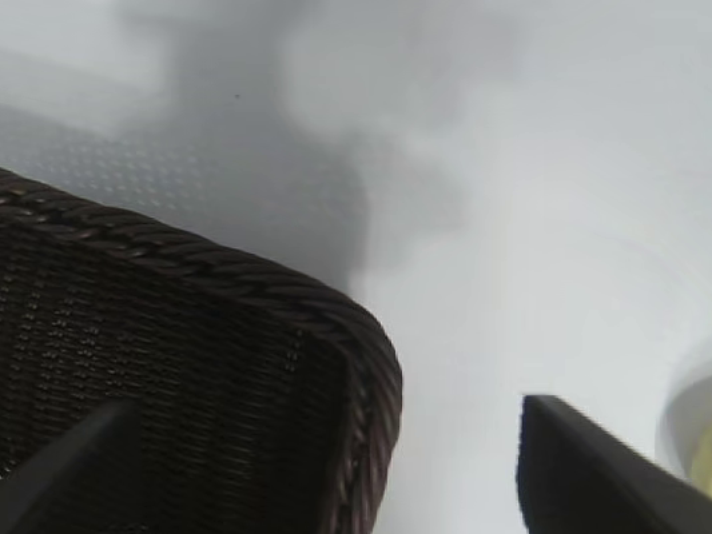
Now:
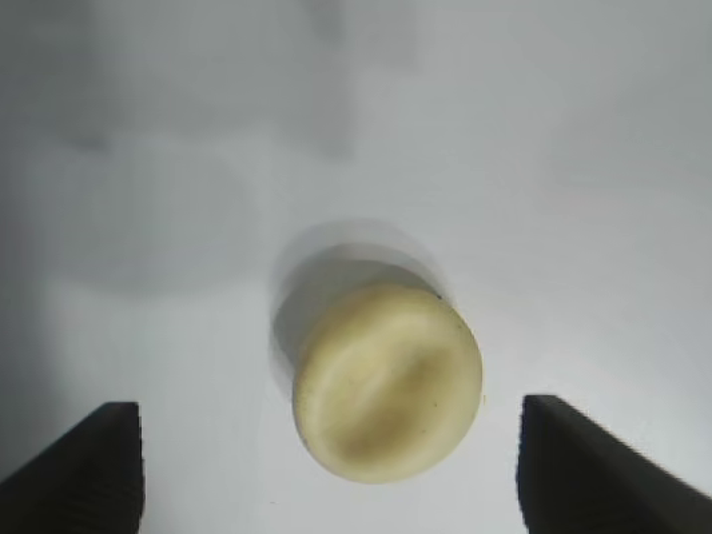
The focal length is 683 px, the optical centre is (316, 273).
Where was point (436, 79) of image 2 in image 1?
out of view
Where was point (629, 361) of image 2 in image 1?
out of view
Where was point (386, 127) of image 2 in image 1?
out of view
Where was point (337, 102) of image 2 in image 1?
out of view
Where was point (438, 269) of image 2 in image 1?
out of view
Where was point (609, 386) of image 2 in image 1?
out of view
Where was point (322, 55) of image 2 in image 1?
out of view
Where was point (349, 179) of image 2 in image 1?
out of view
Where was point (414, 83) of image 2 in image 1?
out of view
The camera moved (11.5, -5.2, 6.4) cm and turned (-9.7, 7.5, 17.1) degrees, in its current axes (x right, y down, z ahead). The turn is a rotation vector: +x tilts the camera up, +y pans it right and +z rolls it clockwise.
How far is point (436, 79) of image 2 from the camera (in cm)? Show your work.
Same point in image 1: out of view, so can't triangulate
Depth by eye ~ 22.5 cm
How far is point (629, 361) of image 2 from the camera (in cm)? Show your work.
Same point in image 1: out of view, so can't triangulate
Depth by eye ~ 24.2 cm
